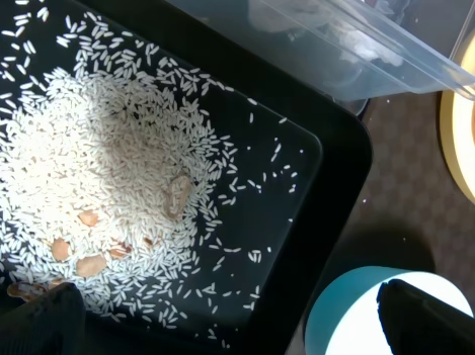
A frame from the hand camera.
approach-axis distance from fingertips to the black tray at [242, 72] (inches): 5.3
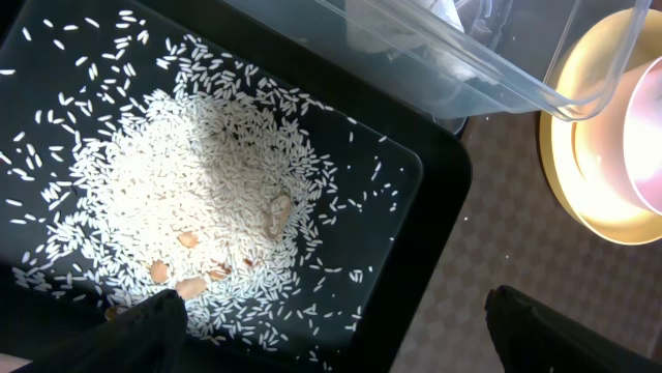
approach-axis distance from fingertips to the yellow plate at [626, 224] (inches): 6.8
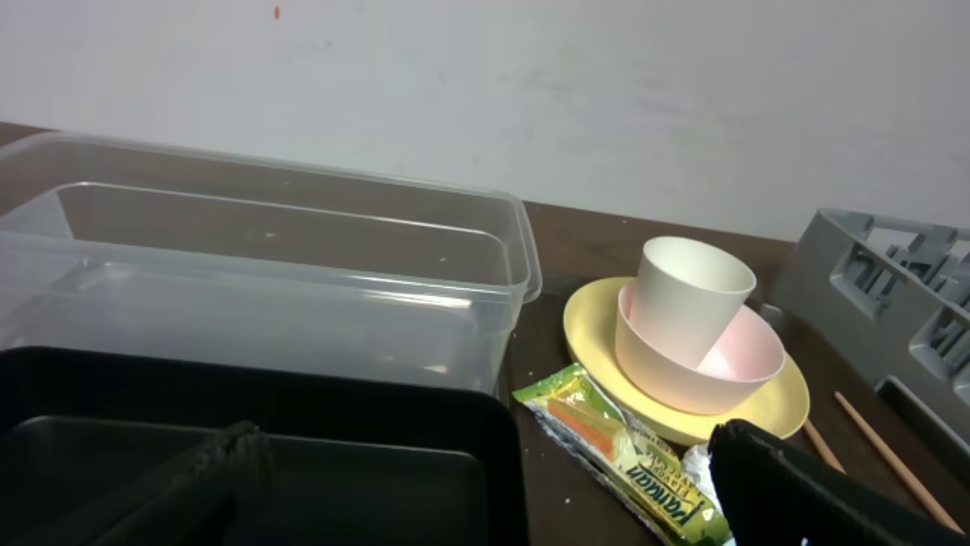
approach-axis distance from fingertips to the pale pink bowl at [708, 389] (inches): 7.1
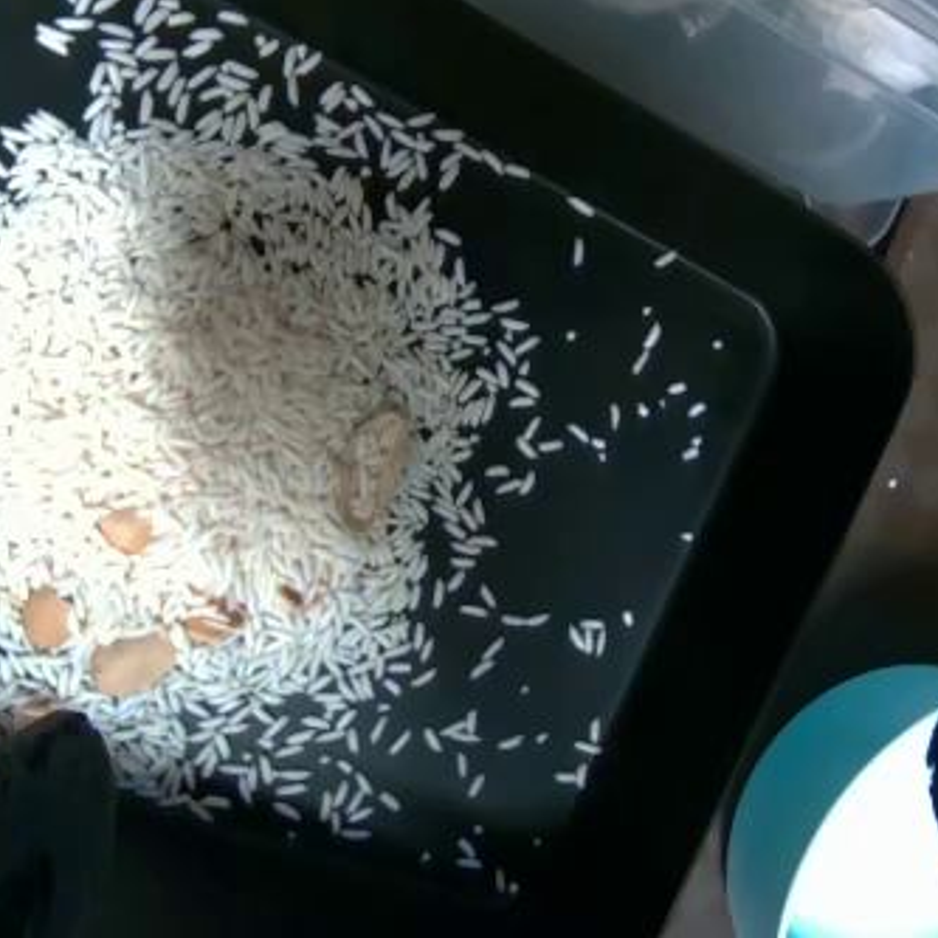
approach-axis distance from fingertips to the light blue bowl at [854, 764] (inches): 3.5
